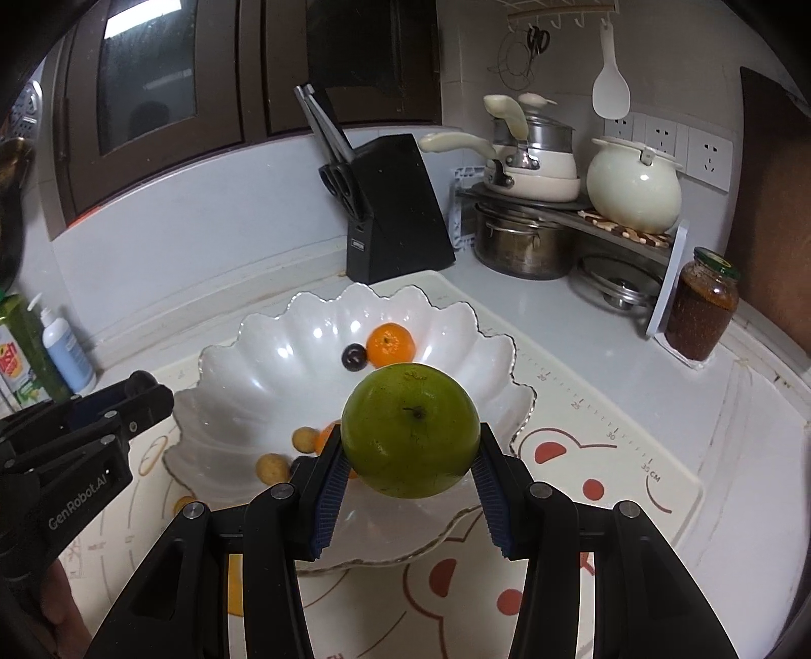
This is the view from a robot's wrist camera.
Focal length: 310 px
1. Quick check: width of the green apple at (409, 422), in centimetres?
4.5cm.
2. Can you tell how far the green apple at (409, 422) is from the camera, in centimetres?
9.0cm.
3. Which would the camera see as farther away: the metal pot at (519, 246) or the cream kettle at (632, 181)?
The metal pot.
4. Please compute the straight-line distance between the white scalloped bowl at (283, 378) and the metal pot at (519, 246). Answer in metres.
0.400m.
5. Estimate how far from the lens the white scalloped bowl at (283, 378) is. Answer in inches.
12.1in.
